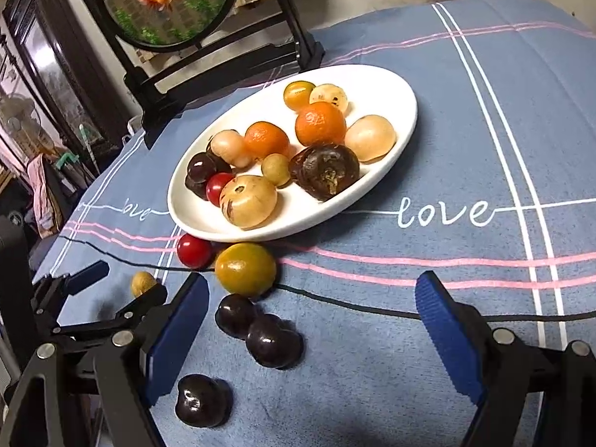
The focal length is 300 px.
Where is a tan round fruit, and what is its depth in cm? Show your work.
Location: (248, 199)
Edges: (228, 220), (268, 180)
Apparent span = sqrt((268 - 228)**2 + (220 - 180)**2) = 57 px
Real span ~ 4.3 cm
Distance from the camera = focal length * real span / apparent span = 300 * 4.3 / 57 = 22.6 cm
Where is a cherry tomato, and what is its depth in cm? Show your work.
Location: (215, 183)
Edges: (209, 201), (224, 172)
Apparent span = sqrt((224 - 209)**2 + (201 - 172)**2) = 33 px
Real span ~ 2.9 cm
Distance from the camera = focal length * real span / apparent span = 300 * 2.9 / 33 = 26.4 cm
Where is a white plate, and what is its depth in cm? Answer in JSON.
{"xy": [376, 91], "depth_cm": 29.4}
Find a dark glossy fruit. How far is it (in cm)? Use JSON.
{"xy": [204, 402], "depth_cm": 13.6}
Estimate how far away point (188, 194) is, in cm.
29.1
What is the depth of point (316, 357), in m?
0.154
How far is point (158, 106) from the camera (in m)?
0.542
